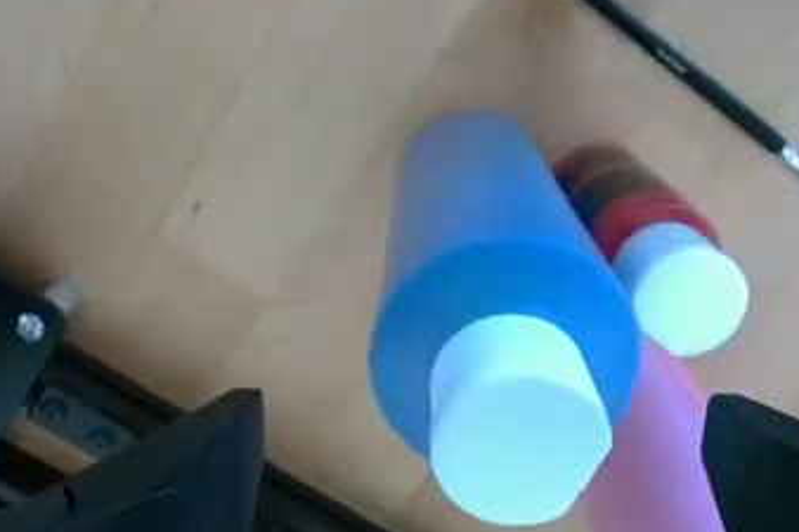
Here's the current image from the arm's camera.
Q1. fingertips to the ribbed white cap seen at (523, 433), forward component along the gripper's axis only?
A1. 0.5 centimeters along the approach axis.

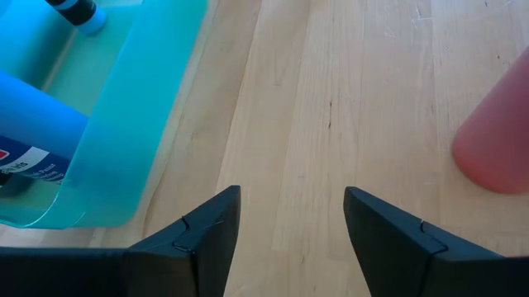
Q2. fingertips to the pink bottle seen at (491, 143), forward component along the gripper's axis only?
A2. 2.2 centimeters along the approach axis.

